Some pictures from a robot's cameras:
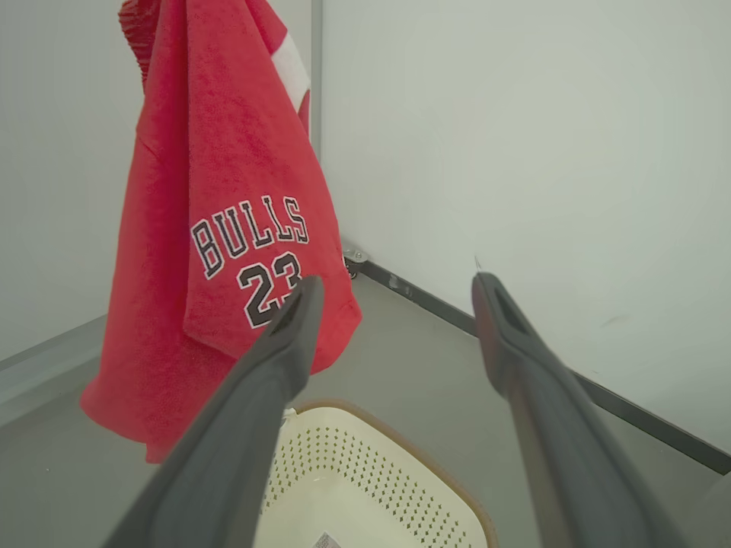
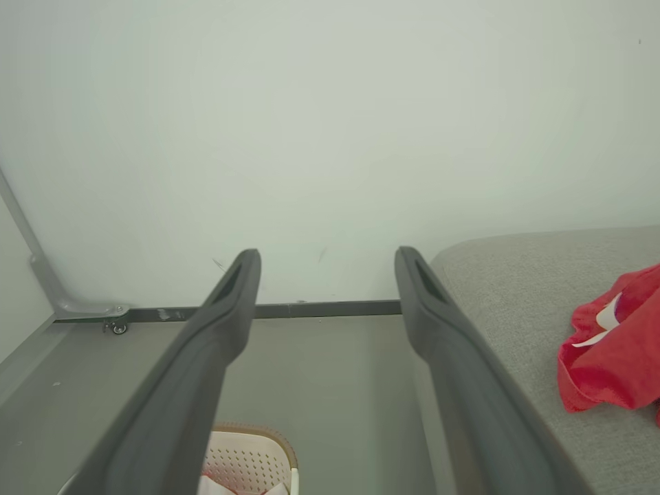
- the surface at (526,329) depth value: 0.35 meters
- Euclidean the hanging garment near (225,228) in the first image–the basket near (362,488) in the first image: 0.52 meters
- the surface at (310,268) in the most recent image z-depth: 0.87 meters
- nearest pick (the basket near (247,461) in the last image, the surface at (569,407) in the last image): the surface at (569,407) in the last image
